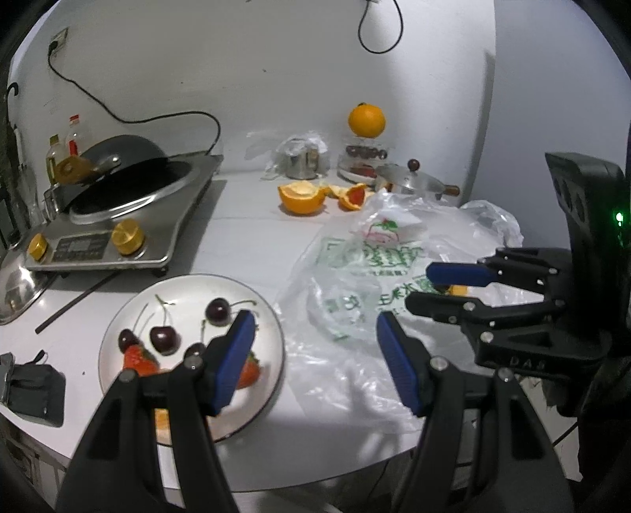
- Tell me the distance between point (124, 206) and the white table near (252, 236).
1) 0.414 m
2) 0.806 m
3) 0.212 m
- 3) 0.212 m
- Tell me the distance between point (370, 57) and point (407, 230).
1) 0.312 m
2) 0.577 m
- 2) 0.577 m
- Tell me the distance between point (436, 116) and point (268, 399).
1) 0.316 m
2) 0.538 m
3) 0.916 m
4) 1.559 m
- 3) 0.916 m
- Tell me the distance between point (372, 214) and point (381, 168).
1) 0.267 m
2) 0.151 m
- 1) 0.267 m
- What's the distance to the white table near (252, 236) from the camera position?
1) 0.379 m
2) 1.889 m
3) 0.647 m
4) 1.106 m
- 1) 0.379 m
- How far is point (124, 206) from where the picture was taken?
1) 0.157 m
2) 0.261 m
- 2) 0.261 m
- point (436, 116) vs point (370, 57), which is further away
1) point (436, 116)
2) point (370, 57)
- 1) point (436, 116)
